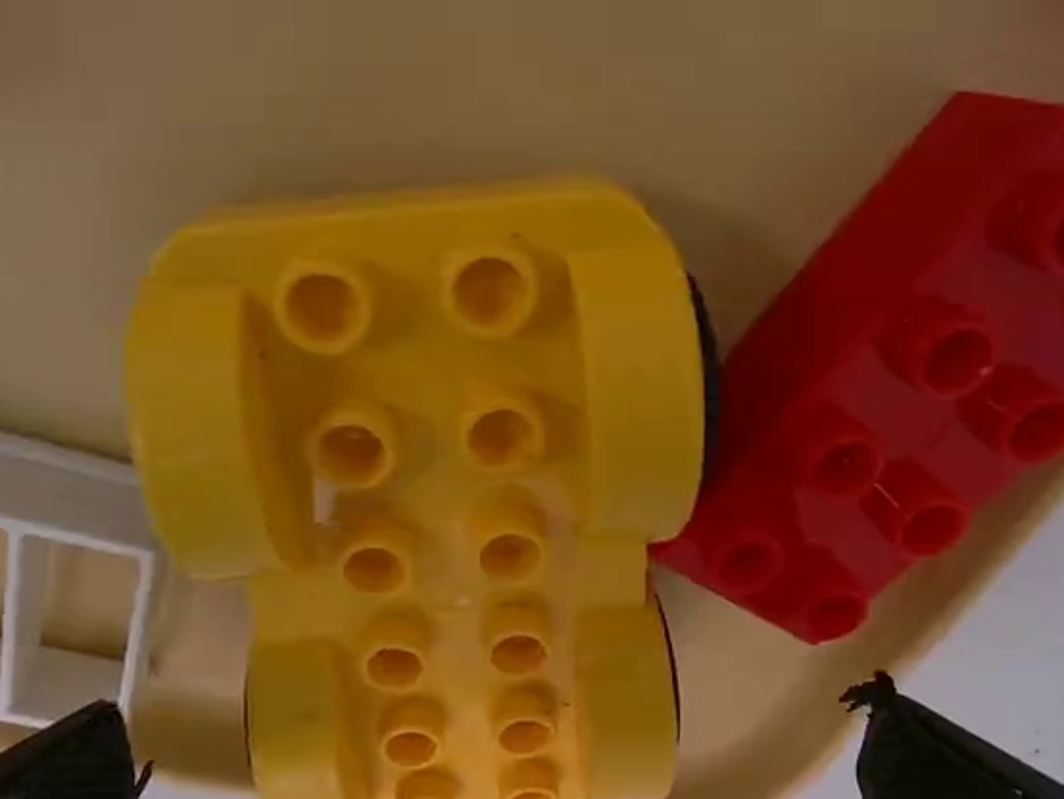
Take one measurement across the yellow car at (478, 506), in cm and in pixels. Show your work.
True span: about 5.6 cm
Opposite edges: (154, 526), (696, 493)
Apparent span = sqrt((696 - 154)^2 + (526 - 493)^2) = 543 px
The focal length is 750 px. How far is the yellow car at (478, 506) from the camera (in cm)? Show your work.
Distance = focal length * true span / apparent span = 750 * 5.6 / 543 = 7.7 cm
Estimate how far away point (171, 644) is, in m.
0.122
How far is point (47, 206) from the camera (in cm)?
8.7
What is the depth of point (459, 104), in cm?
8.5
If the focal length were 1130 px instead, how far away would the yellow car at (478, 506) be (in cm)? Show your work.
Distance = focal length * true span / apparent span = 1130 * 5.6 / 543 = 11.7 cm
